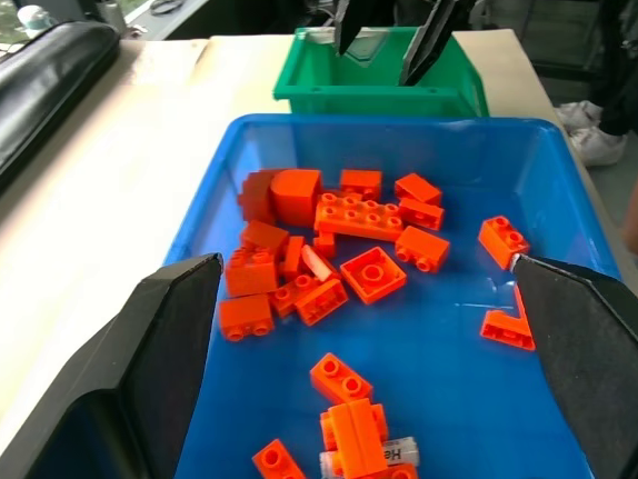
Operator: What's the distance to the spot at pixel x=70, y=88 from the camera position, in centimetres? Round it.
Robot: It's 46 cm away.
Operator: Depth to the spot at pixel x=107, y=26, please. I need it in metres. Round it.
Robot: Around 0.55 m.
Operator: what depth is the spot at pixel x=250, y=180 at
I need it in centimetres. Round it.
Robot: That's 32 cm.
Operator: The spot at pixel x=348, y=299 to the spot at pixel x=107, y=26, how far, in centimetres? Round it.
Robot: Approximately 50 cm.
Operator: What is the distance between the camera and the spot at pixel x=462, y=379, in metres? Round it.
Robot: Approximately 0.23 m.
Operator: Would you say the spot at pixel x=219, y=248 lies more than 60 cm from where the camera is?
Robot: No.
